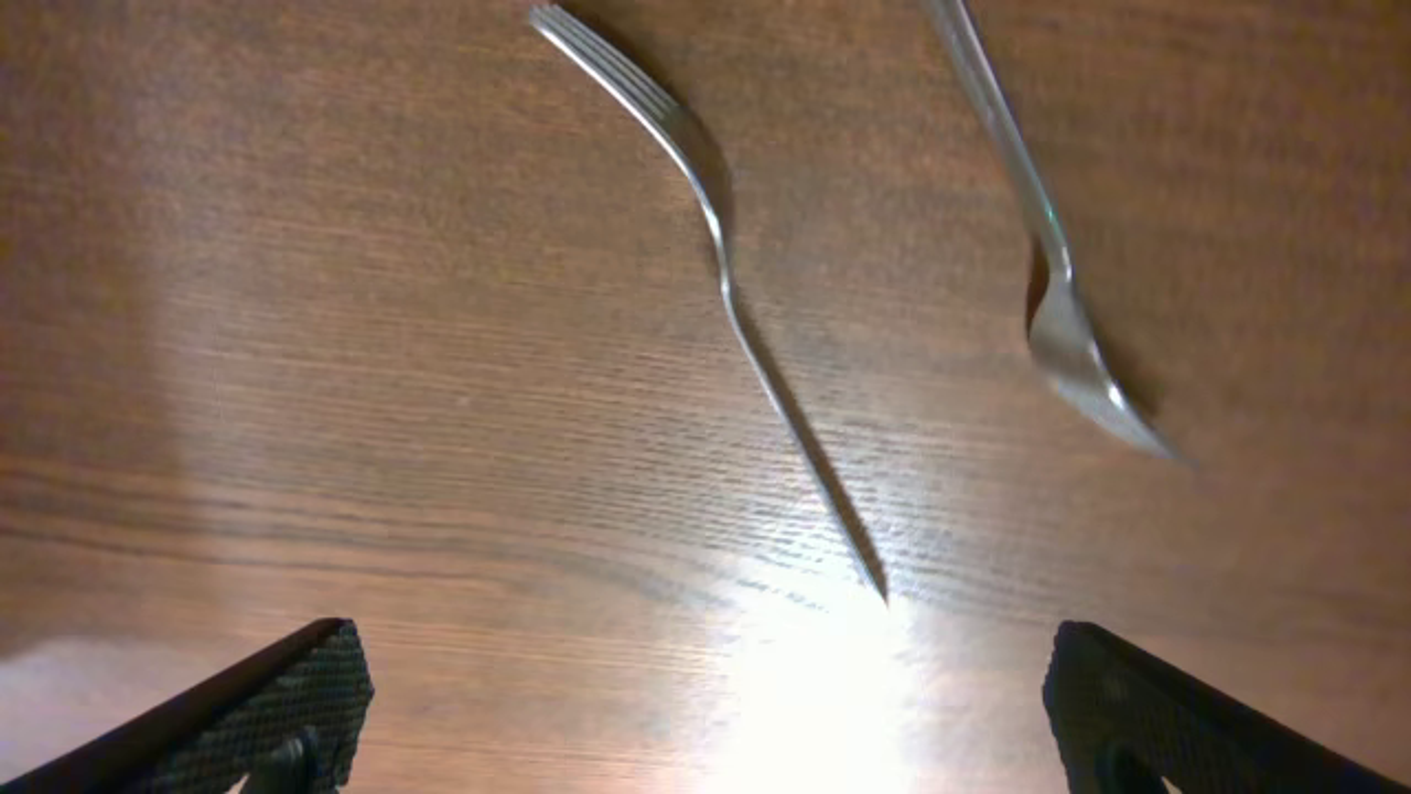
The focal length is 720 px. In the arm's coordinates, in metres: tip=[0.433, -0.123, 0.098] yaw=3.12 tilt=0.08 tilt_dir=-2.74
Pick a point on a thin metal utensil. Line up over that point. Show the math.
Thin metal utensil: at (649, 102)
Going straight down, the gripper lands at: (673, 373)
Gap right in the image: about -0.005 m
Gap up in the image: about 0.067 m
Image right, in the arm's axes = (cos(yaw), sin(yaw)) = (cos(3.12), sin(3.12)) = (-1.000, 0.022)
Image up, in the arm's axes = (-sin(yaw), cos(yaw)) = (-0.022, -1.000)
Move = gap right * image right + gap up * image up = -0.005 * (-1.000, 0.022) + 0.067 * (-0.022, -1.000) = (0.004, -0.067) m
Goal = tip + move = (0.433, -0.123) + (0.004, -0.067) = (0.437, -0.190) m
Length of the move = sqrt(0.004^2 + (-0.067)^2) = 0.067 m
Lined up before moving (within 0.02 m)? 0.067 >= 0.02, so no
